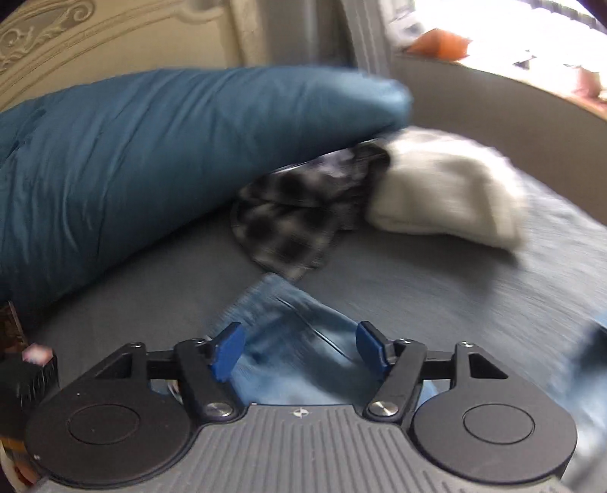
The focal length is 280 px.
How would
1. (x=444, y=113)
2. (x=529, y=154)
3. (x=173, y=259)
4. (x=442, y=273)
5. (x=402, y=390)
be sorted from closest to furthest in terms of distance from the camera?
1. (x=402, y=390)
2. (x=442, y=273)
3. (x=173, y=259)
4. (x=529, y=154)
5. (x=444, y=113)

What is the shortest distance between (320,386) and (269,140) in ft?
1.184

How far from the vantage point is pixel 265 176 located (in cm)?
40.5

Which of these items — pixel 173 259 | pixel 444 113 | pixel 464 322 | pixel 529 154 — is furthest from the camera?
pixel 444 113

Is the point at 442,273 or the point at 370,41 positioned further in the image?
the point at 370,41

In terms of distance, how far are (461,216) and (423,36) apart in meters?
1.216

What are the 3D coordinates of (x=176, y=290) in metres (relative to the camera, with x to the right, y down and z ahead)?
(-0.177, 0.042, 0.364)

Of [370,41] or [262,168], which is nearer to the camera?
[262,168]

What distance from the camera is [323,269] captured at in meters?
0.359

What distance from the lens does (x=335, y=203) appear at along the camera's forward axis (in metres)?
0.393

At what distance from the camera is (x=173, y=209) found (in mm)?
387

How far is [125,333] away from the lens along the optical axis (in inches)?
12.63

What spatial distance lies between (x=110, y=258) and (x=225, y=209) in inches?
8.55

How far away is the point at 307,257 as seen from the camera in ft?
1.199

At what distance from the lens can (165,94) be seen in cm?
40.4

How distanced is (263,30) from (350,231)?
1018 mm

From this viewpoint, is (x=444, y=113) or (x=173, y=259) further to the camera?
(x=444, y=113)

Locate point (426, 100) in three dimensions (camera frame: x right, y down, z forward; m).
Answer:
(0.556, -0.727, 1.047)

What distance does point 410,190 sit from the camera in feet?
1.177

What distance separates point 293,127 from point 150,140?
0.234 metres

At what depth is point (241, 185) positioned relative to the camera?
0.428 meters

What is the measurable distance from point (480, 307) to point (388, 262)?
130 mm

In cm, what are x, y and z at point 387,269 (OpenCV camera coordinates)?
(10.5, 1.1, 34.2)
